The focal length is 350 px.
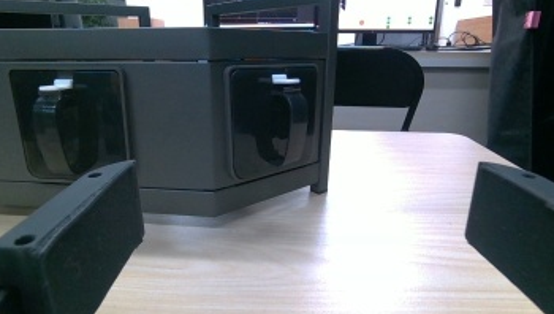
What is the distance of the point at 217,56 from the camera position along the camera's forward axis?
0.560 ft

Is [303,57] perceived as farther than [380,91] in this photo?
No

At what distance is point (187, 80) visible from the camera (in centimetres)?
17.3

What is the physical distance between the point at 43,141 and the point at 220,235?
0.335 feet

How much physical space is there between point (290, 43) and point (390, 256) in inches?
5.05

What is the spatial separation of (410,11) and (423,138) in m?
1.56

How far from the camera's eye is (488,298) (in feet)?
0.49

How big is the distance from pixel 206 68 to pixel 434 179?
0.21 m

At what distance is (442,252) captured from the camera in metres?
0.18

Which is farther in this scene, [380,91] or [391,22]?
[391,22]

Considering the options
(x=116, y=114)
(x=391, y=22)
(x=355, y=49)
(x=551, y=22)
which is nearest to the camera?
(x=116, y=114)

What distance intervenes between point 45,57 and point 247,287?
0.16 metres

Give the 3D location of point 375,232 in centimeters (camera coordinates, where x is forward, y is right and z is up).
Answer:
(20.1, 5.7, -4.3)

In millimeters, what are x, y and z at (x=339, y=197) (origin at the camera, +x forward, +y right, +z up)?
(246, 44, -29)

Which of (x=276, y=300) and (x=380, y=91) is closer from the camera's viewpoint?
(x=276, y=300)

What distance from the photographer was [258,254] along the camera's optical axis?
0.579 feet

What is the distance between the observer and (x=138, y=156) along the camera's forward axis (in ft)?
0.62

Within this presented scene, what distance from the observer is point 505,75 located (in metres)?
1.23

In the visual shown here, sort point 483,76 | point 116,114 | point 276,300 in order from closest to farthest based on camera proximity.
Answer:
point 276,300 < point 116,114 < point 483,76

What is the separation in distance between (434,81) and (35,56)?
160.0 cm

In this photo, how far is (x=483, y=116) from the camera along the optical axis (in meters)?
1.52

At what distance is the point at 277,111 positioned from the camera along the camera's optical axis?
18.9 cm

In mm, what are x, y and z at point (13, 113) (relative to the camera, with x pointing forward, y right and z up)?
(196, -153, 25)
